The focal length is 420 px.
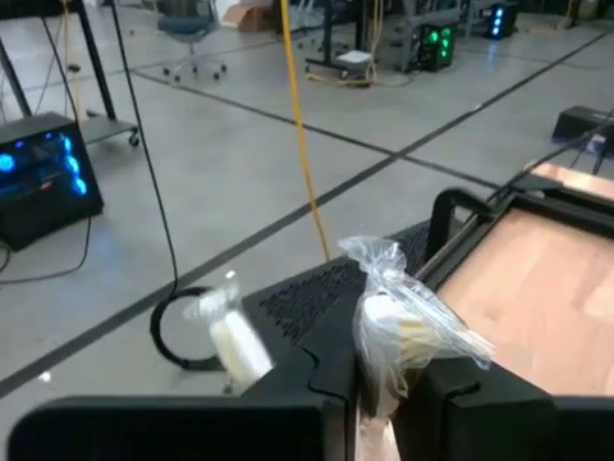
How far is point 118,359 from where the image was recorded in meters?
1.391

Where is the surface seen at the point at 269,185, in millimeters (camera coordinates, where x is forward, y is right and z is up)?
(2406, -214, 262)

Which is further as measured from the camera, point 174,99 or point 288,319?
point 174,99

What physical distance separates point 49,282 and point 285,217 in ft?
3.474

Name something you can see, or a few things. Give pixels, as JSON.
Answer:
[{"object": "wrapped toothbrush", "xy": [393, 314]}]

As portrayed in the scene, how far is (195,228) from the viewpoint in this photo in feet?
6.698

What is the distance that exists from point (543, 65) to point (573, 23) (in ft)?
7.539

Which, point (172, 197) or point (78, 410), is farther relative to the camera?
point (172, 197)

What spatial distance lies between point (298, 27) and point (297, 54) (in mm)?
906

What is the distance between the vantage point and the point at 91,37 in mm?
2716

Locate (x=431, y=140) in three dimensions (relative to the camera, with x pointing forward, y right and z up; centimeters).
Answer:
(288.3, 88.1, 63.6)

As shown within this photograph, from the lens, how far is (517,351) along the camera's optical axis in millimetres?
350

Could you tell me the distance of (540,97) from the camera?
142.31 inches

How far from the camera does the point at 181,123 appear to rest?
322.2 centimetres

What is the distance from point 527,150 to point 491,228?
2.595 meters

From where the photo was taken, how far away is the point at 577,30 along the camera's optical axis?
5.687 meters

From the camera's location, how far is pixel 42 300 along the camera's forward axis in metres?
1.637
